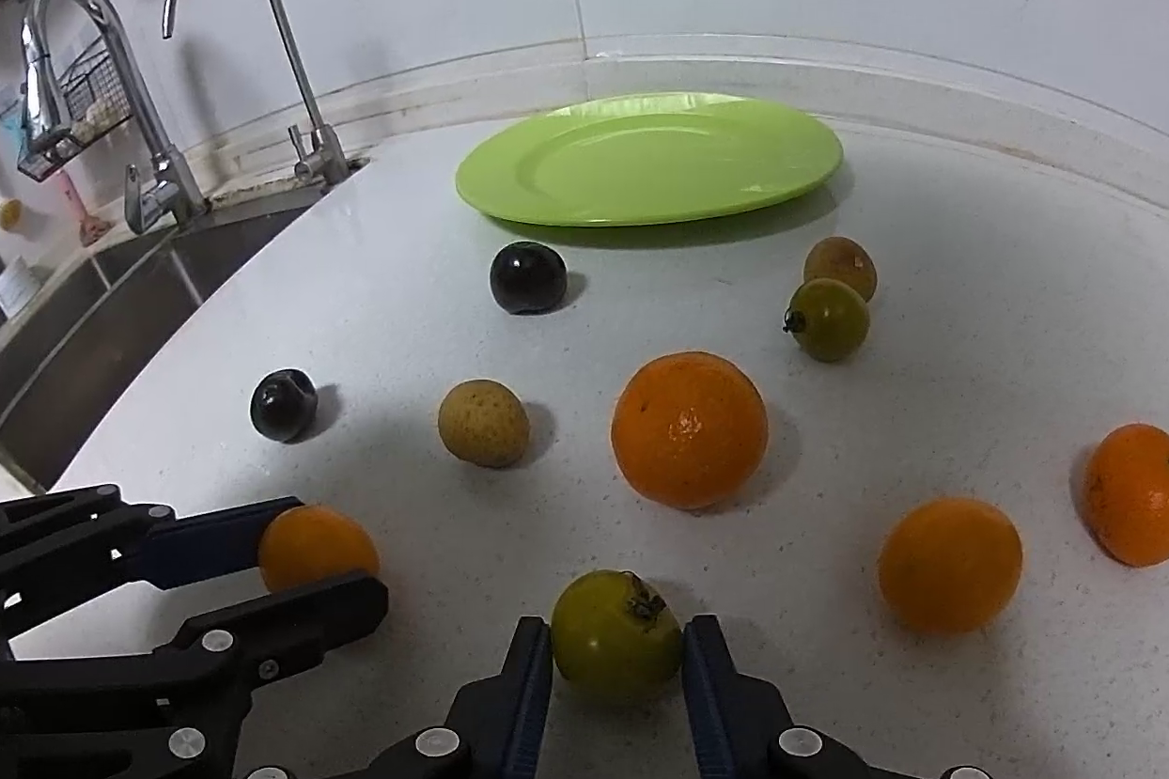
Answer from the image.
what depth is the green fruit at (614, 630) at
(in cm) The green fruit at (614, 630) is at a depth of 11 centimeters.
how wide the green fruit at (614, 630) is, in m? The green fruit at (614, 630) measures 0.03 meters across.
